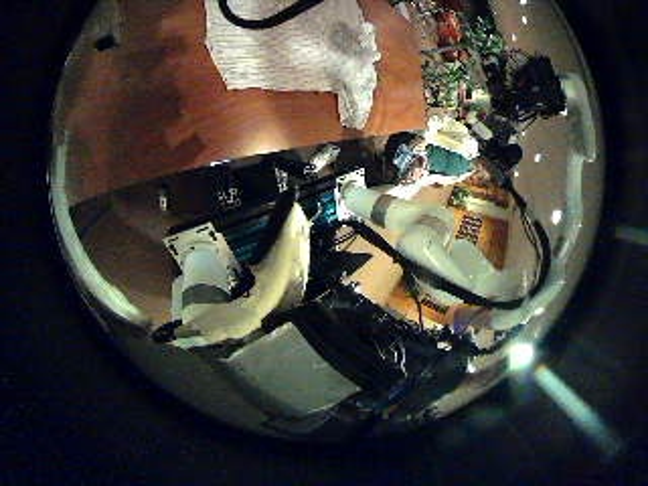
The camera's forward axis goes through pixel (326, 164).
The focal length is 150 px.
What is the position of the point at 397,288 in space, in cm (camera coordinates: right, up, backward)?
(188.9, -329.1, -306.7)

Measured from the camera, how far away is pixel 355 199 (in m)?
0.440

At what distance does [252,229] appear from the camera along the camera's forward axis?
0.328 m

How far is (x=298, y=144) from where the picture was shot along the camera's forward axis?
0.319 meters

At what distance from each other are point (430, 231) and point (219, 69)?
1.507 feet

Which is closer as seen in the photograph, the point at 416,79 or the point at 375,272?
the point at 416,79

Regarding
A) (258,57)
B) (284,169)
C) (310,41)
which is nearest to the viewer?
(258,57)

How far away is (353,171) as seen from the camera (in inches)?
19.67

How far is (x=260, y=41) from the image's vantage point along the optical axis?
0.220 metres

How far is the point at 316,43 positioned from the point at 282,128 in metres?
0.210

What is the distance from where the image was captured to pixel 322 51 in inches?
11.82

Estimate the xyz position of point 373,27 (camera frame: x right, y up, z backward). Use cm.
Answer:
(16.2, 46.9, -39.6)

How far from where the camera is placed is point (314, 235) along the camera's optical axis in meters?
0.445

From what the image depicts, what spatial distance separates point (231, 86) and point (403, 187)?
0.900 m

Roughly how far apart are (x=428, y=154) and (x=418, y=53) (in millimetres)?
722

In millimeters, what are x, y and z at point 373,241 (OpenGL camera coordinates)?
(90, -149, -266)

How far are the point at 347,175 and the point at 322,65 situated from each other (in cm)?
31.9

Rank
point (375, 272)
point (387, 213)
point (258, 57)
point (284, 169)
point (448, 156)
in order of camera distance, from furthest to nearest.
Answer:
point (375, 272) → point (448, 156) → point (284, 169) → point (387, 213) → point (258, 57)

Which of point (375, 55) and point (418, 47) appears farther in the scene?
point (418, 47)

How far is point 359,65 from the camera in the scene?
370 mm

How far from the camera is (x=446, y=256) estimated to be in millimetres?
185

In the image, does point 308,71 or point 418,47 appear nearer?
point 308,71

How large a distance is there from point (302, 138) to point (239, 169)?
1.555ft
